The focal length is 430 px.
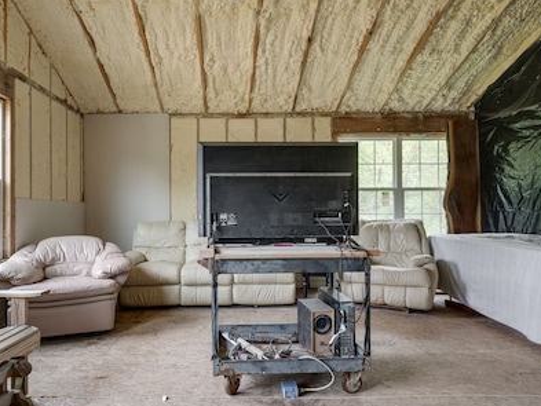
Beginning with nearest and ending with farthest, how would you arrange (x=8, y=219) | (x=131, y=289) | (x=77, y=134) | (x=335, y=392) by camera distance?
1. (x=335, y=392)
2. (x=8, y=219)
3. (x=131, y=289)
4. (x=77, y=134)

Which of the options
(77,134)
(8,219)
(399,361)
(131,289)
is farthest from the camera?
(77,134)

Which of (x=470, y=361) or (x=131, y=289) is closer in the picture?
(x=470, y=361)

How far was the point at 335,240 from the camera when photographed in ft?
7.37

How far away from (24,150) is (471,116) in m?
5.26

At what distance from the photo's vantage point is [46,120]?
169 inches

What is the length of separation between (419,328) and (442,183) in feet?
8.54

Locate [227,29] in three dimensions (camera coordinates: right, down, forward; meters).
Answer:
(-0.44, -1.74, 4.23)

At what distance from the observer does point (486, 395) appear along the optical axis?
8.00 ft

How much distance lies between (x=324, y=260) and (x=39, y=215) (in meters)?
3.23

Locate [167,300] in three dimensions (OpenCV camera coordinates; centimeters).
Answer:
(-110, 103, 439)

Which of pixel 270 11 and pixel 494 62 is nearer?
pixel 270 11

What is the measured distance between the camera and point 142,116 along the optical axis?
5.42 m

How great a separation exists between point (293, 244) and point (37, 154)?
3203mm

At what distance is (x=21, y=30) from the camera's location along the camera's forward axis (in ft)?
12.4

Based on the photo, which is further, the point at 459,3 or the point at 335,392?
the point at 459,3

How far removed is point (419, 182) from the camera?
5860 millimetres

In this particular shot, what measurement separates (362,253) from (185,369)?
1397 mm

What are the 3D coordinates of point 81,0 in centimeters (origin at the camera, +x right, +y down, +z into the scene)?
(-172, -184, 372)

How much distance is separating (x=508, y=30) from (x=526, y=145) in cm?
117

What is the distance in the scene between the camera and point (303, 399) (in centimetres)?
232

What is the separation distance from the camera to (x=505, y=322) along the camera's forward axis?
3601 mm

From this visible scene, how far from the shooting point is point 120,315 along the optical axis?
13.6 feet
